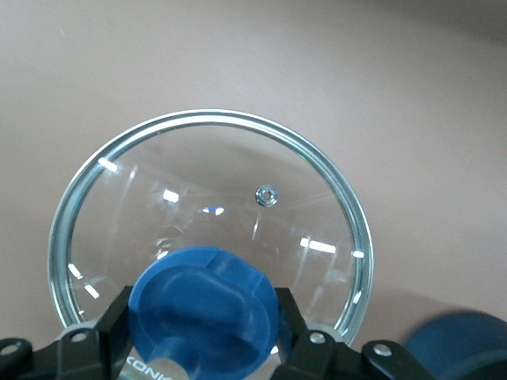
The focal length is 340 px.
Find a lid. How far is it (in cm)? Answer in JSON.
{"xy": [230, 181], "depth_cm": 35.4}
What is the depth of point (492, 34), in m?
0.348
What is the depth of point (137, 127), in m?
0.181
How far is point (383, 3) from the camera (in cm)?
35.2
